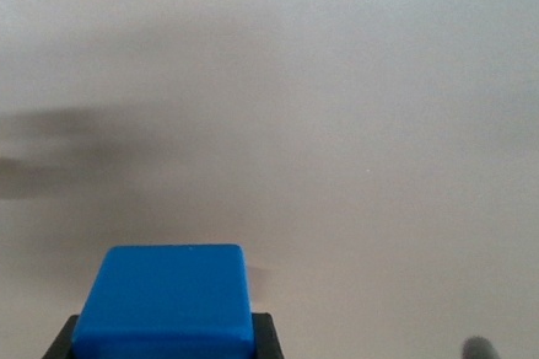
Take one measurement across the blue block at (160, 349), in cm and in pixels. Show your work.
Physical size ≈ 5.0 cm
Edge pixels: (73, 349), (254, 349)
Apparent size = 254 - 73 = 181 px
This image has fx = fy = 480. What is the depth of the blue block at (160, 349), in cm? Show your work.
Distance = focal length * physical size / apparent size = 480 * 5.0 / 181 = 13.3 cm
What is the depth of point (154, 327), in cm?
13.1
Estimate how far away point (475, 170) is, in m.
0.512
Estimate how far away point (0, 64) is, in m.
0.525
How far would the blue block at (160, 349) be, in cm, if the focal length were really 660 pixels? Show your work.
Distance = focal length * physical size / apparent size = 660 * 5.0 / 181 = 18.2 cm
